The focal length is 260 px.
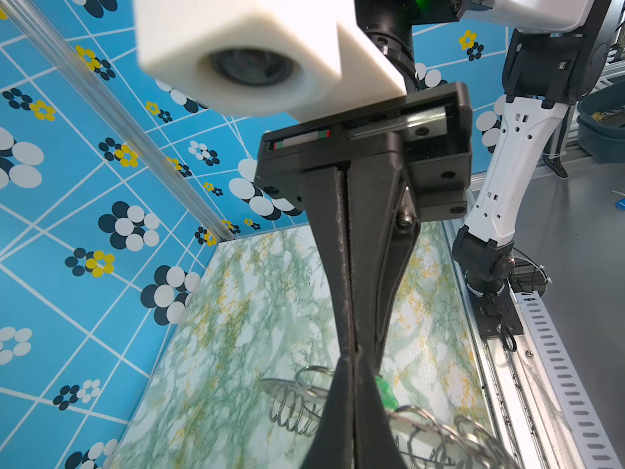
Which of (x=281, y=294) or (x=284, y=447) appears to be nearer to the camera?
(x=284, y=447)

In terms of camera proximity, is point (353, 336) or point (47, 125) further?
point (47, 125)

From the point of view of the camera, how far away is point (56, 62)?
0.613 metres

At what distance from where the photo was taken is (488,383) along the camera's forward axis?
1.300 feet

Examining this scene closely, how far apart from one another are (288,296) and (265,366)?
0.153 metres

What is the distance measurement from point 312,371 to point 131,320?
1.471ft

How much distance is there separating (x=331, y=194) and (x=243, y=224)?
0.871 metres

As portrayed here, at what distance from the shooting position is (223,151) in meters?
0.759

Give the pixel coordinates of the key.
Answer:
(384,391)

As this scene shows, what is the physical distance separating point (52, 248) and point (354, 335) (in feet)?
2.262

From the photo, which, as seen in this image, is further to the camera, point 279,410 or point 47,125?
point 47,125

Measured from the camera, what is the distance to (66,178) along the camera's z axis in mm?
608

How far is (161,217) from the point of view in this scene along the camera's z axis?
0.790 metres

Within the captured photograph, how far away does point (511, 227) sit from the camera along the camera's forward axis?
364 millimetres

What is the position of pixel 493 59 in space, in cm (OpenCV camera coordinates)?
(38.7, -35.0, 49.5)

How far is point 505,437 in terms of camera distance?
35.4 cm

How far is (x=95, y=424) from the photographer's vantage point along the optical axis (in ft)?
1.949

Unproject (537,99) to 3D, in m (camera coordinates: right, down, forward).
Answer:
(0.286, -0.160, 0.288)
